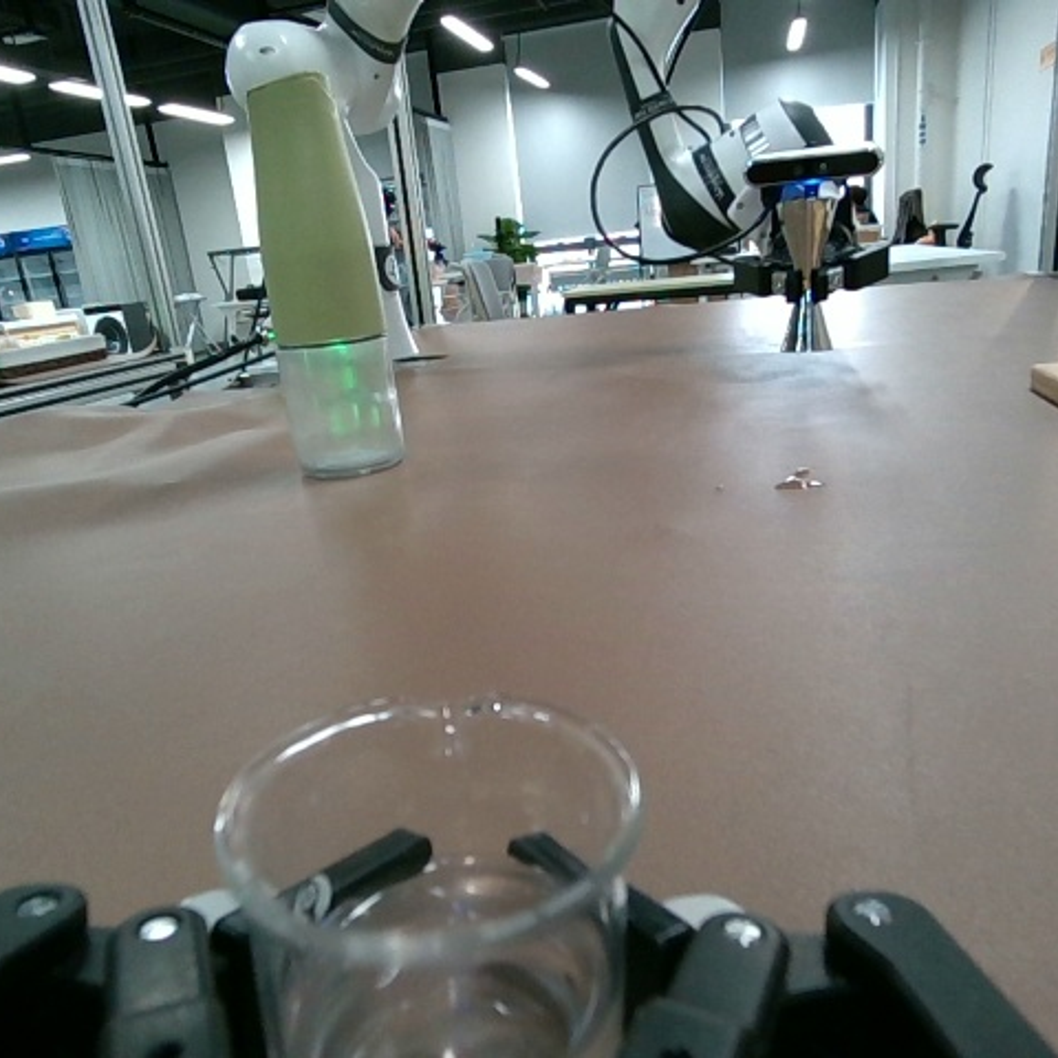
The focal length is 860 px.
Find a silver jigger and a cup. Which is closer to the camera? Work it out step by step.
Silver jigger: at (805, 214), depth ≈ 71.4 cm
Cup: at (472, 953), depth ≈ 11.0 cm
Depths: 11.0 < 71.4
Closer to the camera: cup
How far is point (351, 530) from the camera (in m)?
0.430
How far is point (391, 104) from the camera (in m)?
1.039
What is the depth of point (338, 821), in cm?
17.9
